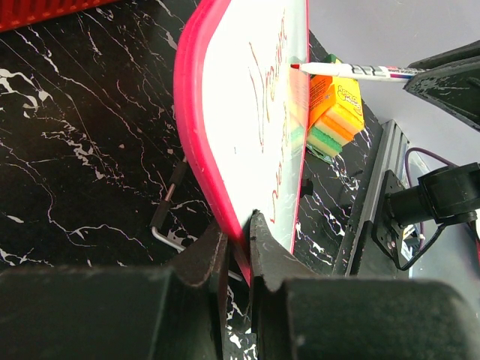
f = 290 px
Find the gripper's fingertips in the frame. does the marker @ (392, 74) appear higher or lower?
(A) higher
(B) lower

(A)

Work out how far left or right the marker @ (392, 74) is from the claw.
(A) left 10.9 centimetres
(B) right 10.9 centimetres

(B)

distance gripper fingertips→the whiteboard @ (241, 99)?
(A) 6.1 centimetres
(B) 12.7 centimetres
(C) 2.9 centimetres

(A)

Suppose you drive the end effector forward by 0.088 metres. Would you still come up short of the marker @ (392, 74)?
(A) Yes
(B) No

(A)

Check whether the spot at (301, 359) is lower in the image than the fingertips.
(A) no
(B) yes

(B)

